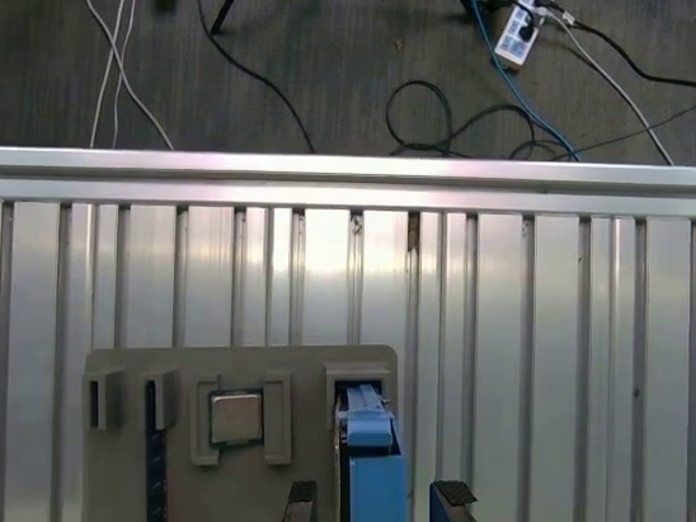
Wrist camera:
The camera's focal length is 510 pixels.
In terms of distance to the camera, between the small square silver chip and the disk the larger belongs to the small square silver chip.
The distance from the disk located at [371, 468] to the small square silver chip located at [235, 415] is 6 inches.
